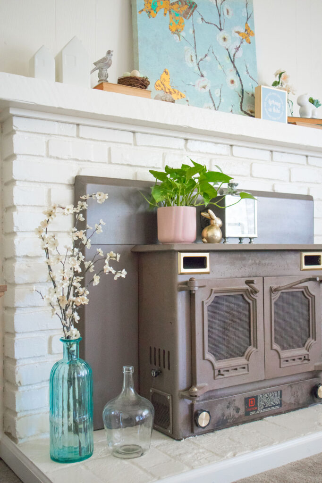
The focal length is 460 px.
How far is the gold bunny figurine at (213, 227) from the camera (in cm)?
202.1
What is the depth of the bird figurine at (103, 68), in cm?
203.3
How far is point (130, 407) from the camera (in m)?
1.66
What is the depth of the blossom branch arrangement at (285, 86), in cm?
263.9
